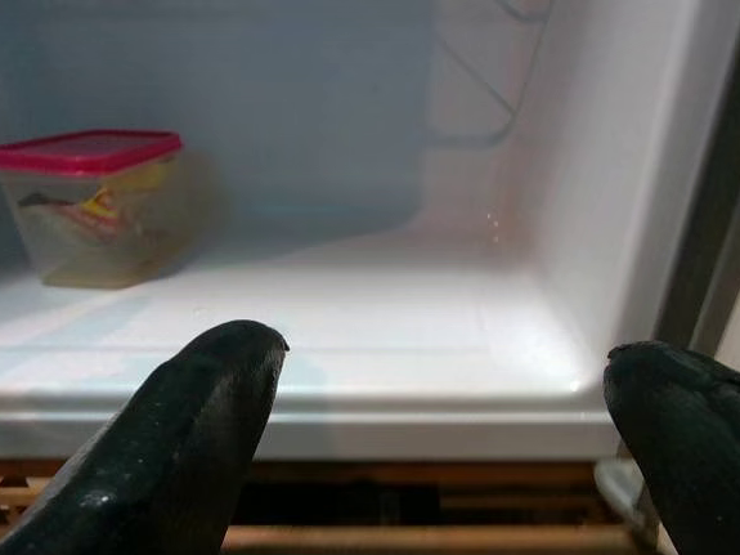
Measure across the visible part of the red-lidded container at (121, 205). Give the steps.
Actual span ≈ 9.8 cm
Endpoints: (17, 223), (184, 195)
Apparent span = √((184 − 17)² + (223 − 195)²) = 169 px
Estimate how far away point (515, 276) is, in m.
0.298
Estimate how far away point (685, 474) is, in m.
0.076
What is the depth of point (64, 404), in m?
0.205
